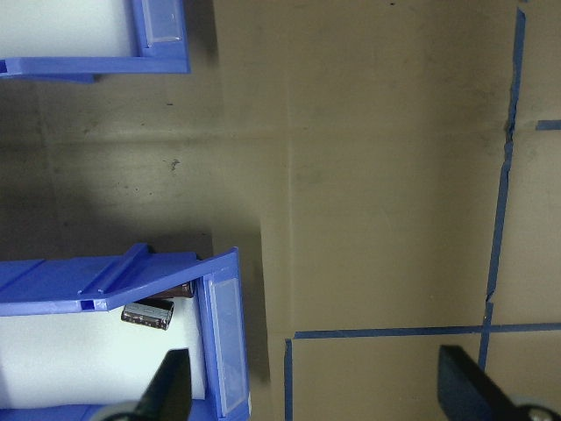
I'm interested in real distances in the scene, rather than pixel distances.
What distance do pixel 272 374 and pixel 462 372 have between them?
0.41 metres

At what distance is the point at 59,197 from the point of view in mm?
436

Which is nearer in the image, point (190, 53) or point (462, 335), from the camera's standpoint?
point (190, 53)

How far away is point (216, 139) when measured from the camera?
42.4 centimetres

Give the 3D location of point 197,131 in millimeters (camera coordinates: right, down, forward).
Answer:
(-90, -82, 421)

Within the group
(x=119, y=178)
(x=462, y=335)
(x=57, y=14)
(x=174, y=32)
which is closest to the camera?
(x=174, y=32)

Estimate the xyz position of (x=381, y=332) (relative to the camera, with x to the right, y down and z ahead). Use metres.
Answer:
(0.117, 0.147, 0.486)

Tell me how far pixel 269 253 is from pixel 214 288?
105 millimetres

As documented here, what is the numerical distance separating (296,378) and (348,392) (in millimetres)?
68

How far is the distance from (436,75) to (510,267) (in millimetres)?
236

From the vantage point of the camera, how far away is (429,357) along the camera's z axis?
1.628 feet

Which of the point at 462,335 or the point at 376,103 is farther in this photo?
the point at 462,335

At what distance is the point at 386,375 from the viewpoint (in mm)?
501

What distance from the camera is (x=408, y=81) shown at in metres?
0.41

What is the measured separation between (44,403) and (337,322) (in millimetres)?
354

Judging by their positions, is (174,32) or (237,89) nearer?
(174,32)

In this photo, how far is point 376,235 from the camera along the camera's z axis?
1.492 feet

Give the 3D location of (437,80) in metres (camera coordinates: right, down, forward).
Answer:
(0.157, -0.132, 0.414)

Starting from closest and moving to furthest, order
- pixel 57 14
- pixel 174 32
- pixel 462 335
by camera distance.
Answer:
pixel 174 32, pixel 57 14, pixel 462 335

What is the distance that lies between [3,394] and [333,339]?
385 mm

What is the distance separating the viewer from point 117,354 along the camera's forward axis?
455 mm

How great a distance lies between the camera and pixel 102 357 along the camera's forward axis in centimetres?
45.5

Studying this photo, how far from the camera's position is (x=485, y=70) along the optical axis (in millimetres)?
412
